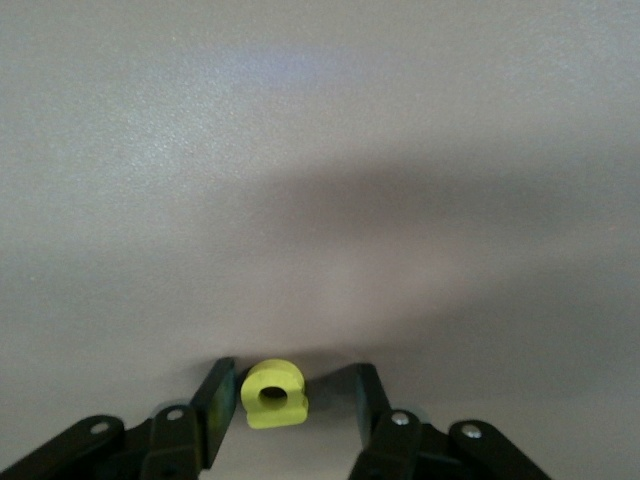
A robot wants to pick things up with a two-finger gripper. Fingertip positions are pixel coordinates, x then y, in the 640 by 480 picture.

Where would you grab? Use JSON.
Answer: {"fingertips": [[220, 388], [336, 385]]}

